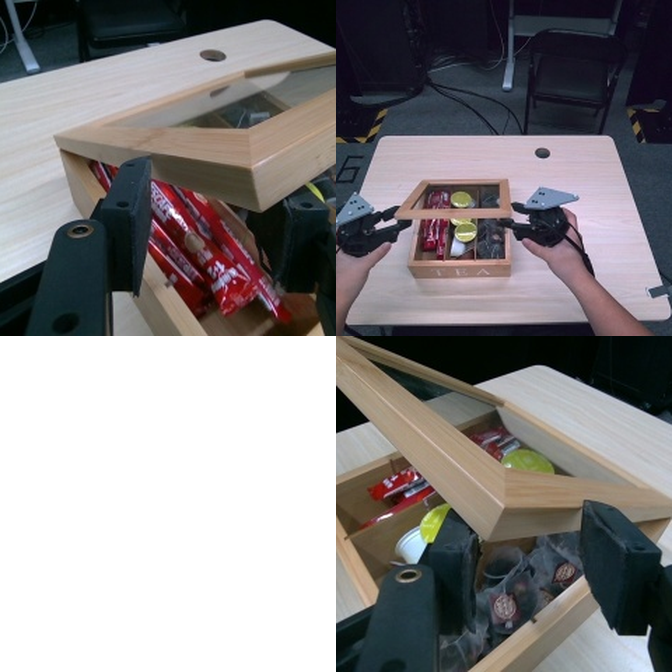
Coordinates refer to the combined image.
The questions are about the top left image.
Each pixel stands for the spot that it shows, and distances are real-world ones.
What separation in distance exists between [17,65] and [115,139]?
73.48 inches

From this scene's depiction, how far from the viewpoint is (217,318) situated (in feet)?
0.772

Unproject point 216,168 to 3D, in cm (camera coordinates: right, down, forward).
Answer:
(1.4, 0.0, 8.5)

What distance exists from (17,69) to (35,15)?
631 mm

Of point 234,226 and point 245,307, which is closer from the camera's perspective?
point 234,226

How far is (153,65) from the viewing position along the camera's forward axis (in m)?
0.525

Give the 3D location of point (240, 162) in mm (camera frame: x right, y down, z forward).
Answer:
(19, -1, 79)

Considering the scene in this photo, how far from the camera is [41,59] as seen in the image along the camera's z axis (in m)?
1.823

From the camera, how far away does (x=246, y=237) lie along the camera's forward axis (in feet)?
0.705

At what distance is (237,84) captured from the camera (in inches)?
13.30

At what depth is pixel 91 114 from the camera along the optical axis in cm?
42.0

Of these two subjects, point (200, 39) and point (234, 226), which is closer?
point (234, 226)

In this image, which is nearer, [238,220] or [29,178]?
[238,220]

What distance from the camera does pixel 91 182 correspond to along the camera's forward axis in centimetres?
23.8

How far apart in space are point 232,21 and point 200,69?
3.889ft

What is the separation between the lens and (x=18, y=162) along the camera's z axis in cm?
35.0

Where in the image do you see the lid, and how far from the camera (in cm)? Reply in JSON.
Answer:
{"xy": [298, 140], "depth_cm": 8.1}

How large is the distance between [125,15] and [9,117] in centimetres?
97.1
